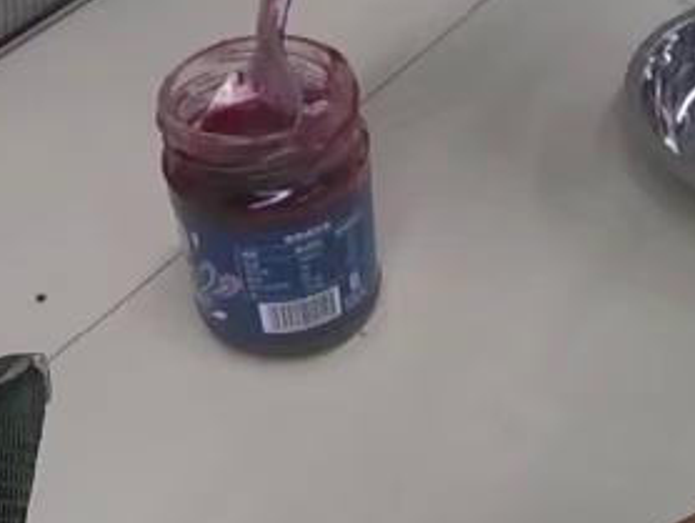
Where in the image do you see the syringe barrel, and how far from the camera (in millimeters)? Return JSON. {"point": null, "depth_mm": null}
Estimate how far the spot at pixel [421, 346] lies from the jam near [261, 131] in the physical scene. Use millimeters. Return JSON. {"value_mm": 86}
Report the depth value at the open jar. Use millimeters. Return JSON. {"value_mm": 260}
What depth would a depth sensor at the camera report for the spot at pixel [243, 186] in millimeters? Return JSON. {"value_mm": 257}
